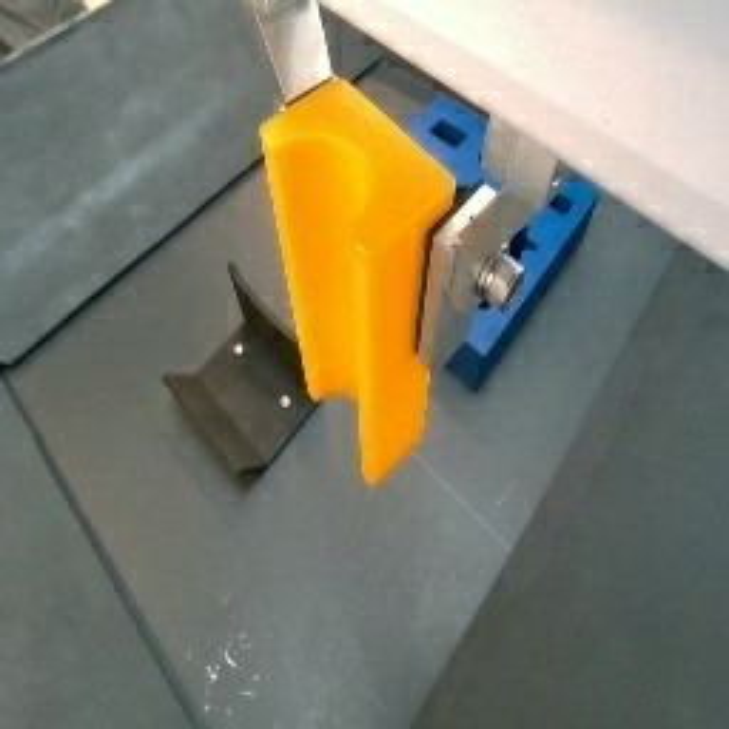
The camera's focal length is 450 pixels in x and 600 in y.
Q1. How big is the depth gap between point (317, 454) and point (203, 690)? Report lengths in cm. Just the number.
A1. 8.3

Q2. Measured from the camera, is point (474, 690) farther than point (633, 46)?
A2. Yes.

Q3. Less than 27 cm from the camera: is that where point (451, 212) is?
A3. Yes.

